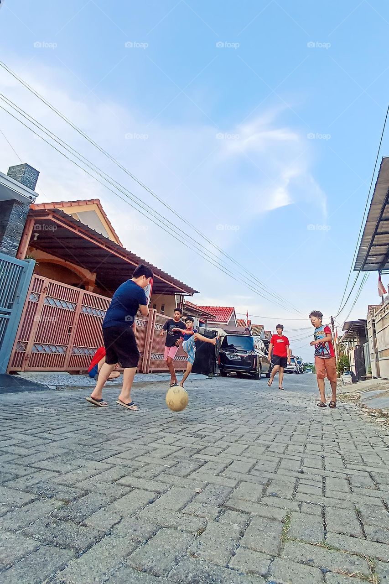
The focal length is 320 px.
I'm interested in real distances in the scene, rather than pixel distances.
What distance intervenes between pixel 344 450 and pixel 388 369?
8.65 metres

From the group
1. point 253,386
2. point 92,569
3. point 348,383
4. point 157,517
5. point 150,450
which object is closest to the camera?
point 92,569

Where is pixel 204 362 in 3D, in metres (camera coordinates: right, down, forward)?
(0.49, 3.41, 15.67)

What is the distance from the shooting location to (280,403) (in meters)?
6.64

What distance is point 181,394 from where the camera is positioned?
14.1 feet

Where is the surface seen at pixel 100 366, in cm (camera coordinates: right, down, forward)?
(-193, 152, 657)

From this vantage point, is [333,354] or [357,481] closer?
[357,481]

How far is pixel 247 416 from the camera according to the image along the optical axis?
4.64 meters

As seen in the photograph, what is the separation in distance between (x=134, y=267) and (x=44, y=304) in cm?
500

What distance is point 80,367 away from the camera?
8.40 m

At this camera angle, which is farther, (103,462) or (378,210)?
(378,210)

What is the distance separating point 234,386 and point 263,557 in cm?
956

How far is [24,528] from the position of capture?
4.56ft

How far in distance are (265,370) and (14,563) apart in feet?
63.6

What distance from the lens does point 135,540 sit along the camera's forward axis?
1336 mm

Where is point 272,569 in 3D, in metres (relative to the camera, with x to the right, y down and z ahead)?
(0.29, 1.04, 1.21)

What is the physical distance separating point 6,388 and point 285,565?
563 cm

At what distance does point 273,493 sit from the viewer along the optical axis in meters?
1.94

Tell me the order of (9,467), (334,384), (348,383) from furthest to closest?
(348,383) > (334,384) > (9,467)

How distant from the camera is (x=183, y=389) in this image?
4418 mm

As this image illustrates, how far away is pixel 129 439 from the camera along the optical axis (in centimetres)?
286

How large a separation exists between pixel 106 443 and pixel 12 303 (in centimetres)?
485

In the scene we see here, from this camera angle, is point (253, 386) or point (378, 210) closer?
point (378, 210)
